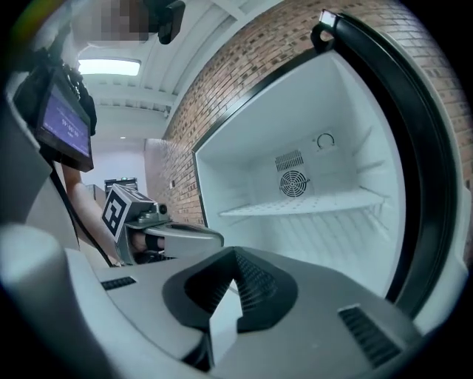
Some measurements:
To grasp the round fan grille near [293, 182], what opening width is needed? That'd be about 3in.
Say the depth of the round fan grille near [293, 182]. Maybe 12in.
